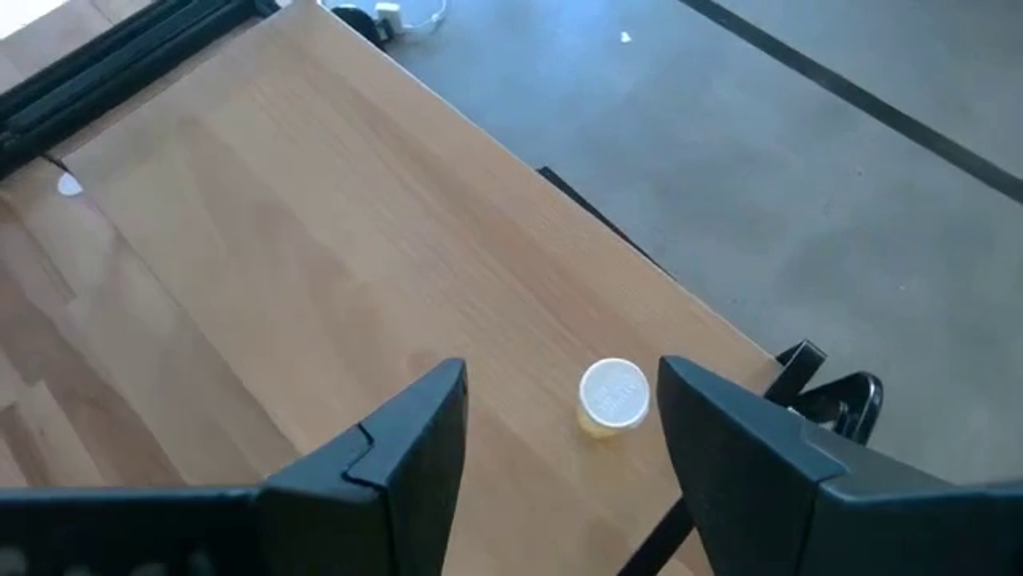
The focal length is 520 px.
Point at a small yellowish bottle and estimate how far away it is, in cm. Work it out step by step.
Location: (616, 397)
Edge pixels: (613, 359), (613, 434)
Size in the image = 434 - 359 = 75 px
True size ≈ 2.8 cm
Distance = focal length × true size / size in the image = 520 × 2.8 / 75 = 19.4 cm
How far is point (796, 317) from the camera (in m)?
1.298
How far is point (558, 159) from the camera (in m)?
1.509
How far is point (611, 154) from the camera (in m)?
1.505
